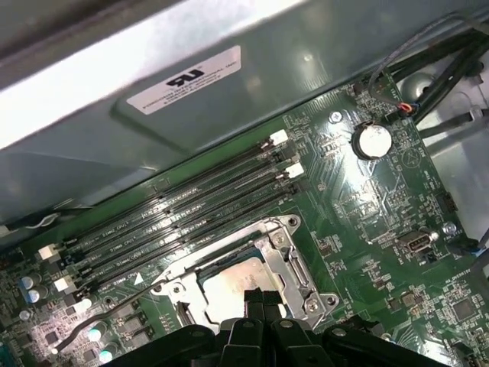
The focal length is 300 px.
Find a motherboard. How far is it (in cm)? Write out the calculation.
Location: (323, 206)
Edge pixels: (65, 223), (459, 222)
Size in pixels = √((459 - 65)² + (223 - 222)²) = 394 px
Physical size ≈ 25.2 cm
Distance from the camera = focal length × physical size / size in pixels = 300 × 25.2 / 394 = 19.2 cm
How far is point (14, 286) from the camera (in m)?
0.191
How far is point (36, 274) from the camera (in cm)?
18.9
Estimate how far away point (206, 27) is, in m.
0.061
